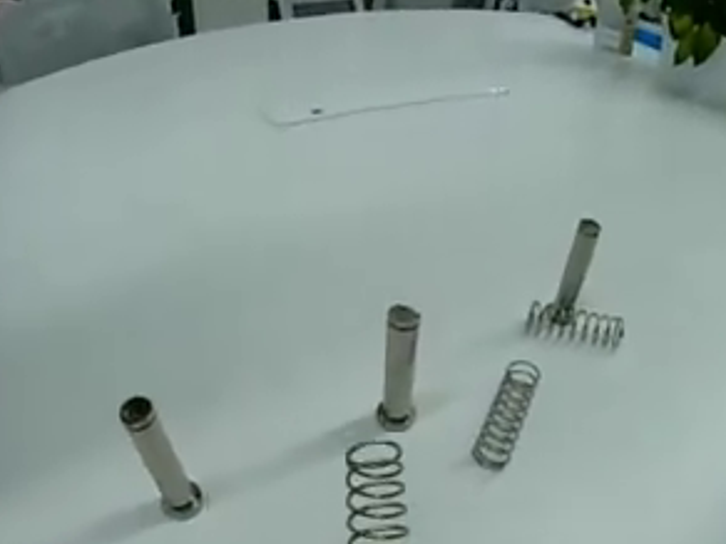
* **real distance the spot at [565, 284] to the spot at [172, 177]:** 31.0 cm
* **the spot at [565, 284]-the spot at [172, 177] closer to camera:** the spot at [565, 284]
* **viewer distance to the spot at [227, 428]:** 21.2 cm
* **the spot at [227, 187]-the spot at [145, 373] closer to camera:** the spot at [145, 373]
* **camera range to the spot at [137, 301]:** 28.0 cm
